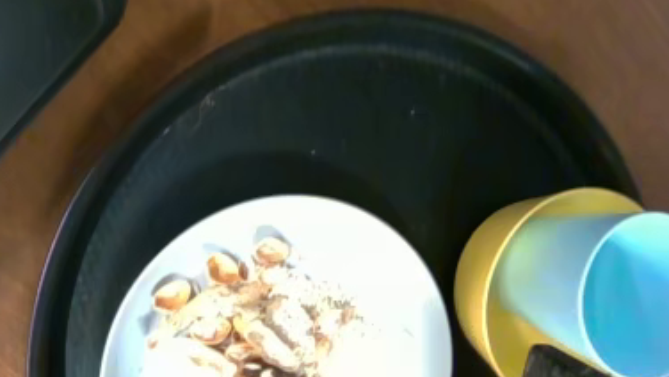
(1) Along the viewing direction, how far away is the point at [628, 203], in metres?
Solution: About 0.321 metres.
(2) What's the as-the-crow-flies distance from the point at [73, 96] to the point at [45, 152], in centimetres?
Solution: About 3.0 centimetres.
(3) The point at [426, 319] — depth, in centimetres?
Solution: About 33.1 centimetres.
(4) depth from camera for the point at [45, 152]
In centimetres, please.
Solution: About 26.2 centimetres.
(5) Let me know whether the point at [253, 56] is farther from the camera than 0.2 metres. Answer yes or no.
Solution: Yes.
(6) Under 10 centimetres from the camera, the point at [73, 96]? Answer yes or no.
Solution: No.
